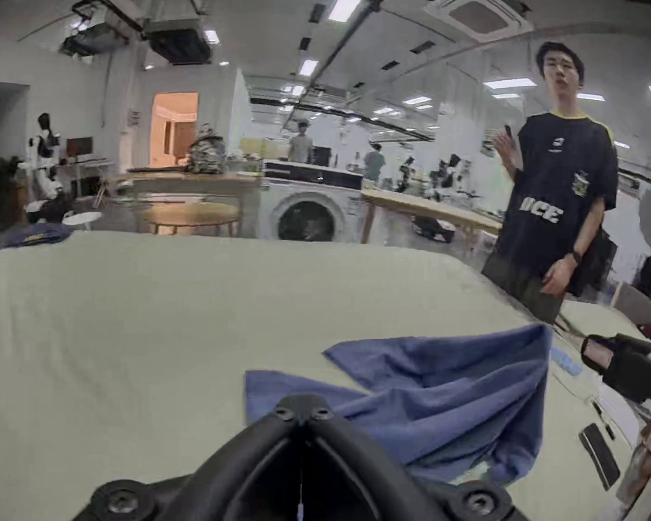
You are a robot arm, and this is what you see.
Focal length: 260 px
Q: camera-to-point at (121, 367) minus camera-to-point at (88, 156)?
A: -10.0 ft
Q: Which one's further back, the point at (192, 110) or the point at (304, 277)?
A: the point at (192, 110)
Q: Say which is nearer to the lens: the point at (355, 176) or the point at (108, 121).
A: the point at (355, 176)
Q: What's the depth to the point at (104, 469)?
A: 0.5 ft
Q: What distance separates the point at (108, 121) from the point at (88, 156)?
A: 3.1 ft
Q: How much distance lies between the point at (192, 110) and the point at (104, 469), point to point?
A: 22.0 ft
